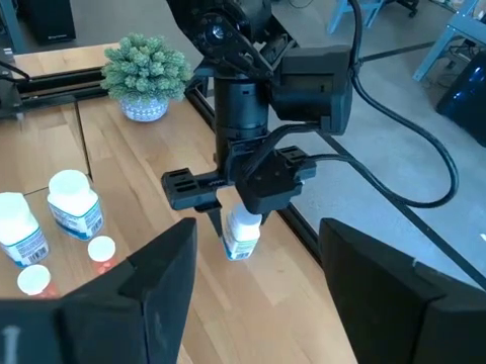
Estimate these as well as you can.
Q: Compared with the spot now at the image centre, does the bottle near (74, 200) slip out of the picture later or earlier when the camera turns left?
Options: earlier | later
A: later
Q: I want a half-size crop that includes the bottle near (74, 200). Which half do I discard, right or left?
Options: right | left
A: right
